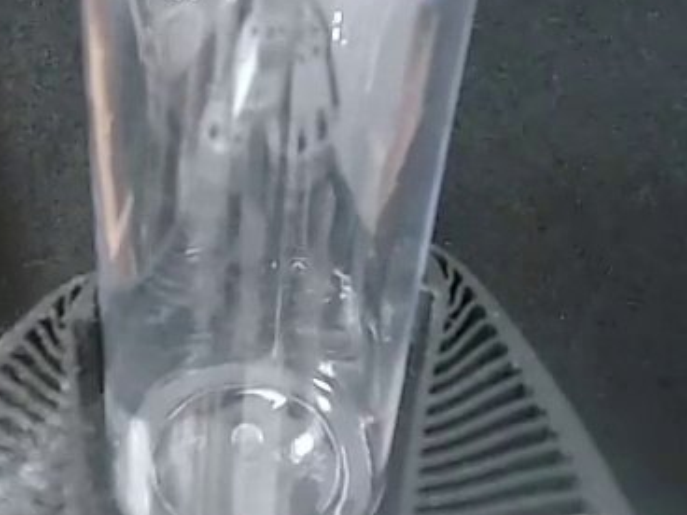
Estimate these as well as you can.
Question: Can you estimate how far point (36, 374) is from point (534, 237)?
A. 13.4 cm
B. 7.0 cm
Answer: A.

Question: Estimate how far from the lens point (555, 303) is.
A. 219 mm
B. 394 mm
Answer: A.

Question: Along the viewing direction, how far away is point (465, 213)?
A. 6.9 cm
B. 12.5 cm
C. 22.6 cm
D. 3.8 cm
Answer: C.

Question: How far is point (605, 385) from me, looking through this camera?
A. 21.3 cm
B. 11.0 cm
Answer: A.

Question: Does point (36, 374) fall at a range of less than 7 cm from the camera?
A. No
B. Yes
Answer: A.

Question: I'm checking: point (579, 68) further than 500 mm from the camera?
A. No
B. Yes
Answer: A.

